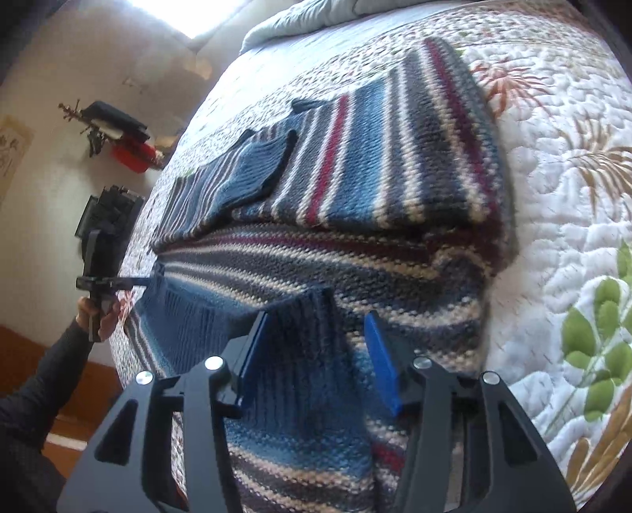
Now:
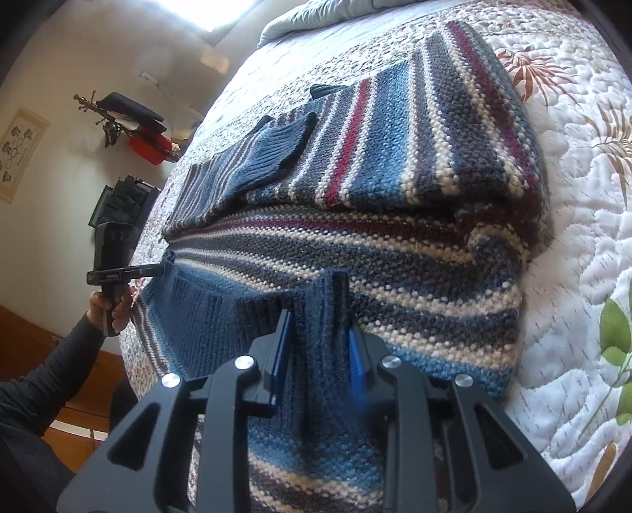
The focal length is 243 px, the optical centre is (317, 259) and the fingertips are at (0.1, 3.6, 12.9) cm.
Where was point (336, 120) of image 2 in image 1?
[316, 138]
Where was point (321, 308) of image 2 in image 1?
[316, 321]
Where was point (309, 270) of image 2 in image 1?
[292, 285]
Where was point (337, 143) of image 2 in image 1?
[316, 163]
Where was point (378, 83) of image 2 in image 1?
[356, 101]
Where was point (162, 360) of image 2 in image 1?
[159, 371]
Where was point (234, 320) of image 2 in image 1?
[226, 333]
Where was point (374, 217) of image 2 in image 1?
[351, 237]
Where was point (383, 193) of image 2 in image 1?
[357, 218]
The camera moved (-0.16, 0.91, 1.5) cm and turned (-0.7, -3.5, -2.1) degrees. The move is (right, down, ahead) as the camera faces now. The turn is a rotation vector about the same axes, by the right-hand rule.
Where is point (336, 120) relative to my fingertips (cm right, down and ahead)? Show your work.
Match in image 1: (316, 138)
Lens distortion: too large to triangulate
Estimated depth ≈ 19.4 cm
Right of the camera ≈ 1.7 cm
Down from the camera ≈ -12.6 cm
From the fingertips = (right, down, depth) − fingertips = (1.7, -12.6, 19.4) − (0.1, 3.6, 12.9) = (1.6, -16.2, 6.5) cm
Between the fingers? no
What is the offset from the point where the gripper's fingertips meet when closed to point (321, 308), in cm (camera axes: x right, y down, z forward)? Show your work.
Match in image 1: (316, 321)
Lens distortion: small
Without the rotation = (316, 321) rotated by (0.7, 3.5, 2.1) degrees = (329, 318)
Parallax in y = 318 − 308 = 10 px
Pixels from centre = 318 − 259 = 59 px
Depth = (focal length × move down − pixels from centre × move ahead) / parallax = (243 × 0.91 − 59 × 1.5) / 10 = (221.13 − 88.5) / 10 = 132.63 / 10 = 13.3 cm
Right of the camera = (x − centre x) × depth / focal length = (321 − 317) × 13.3 / 243 = 0.2 cm
Down from the camera = (y − centre y) × depth / focal length = (308 − 259) × 13.3 / 243 = 2.7 cm
From the fingertips = (right, down, depth) − fingertips = (0.2, 2.7, 13.3) − (0.1, 3.6, 12.9) = (0.1, -0.9, 0.4) cm
Between the fingers? maybe
